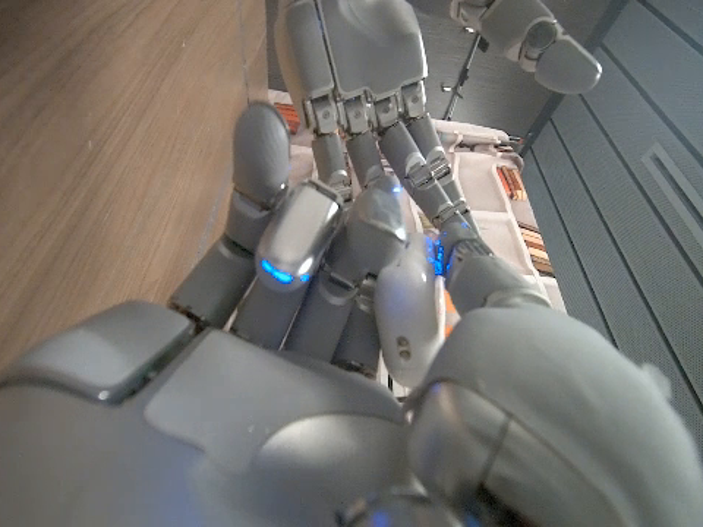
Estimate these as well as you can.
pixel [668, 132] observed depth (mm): 1413
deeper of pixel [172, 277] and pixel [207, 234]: pixel [207, 234]
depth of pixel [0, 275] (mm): 168
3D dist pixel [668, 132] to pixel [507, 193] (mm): 881
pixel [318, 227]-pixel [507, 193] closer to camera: pixel [318, 227]
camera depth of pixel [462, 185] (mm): 1067
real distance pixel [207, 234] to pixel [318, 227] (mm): 468
